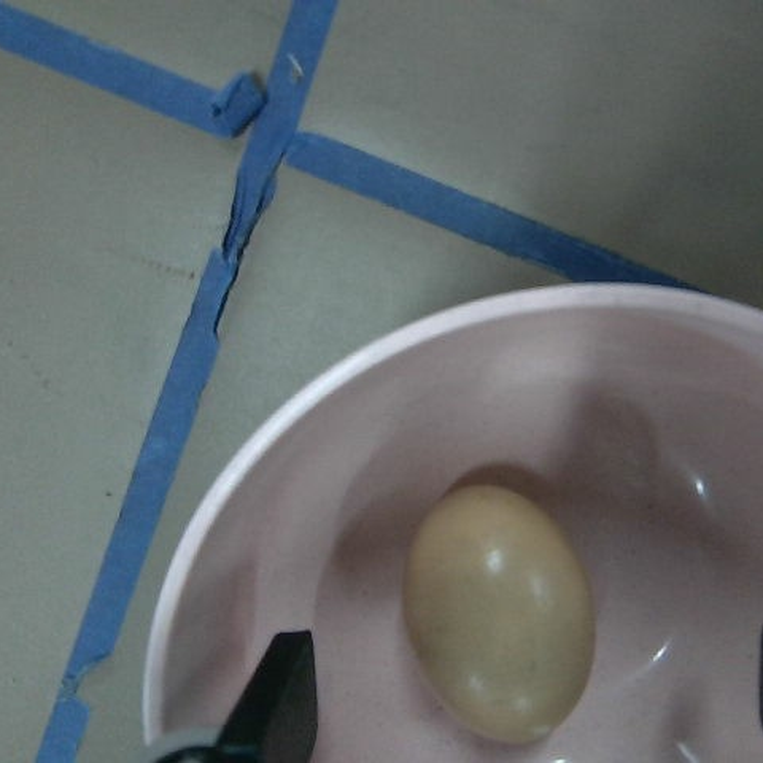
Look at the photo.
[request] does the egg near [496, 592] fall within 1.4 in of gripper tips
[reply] Yes.
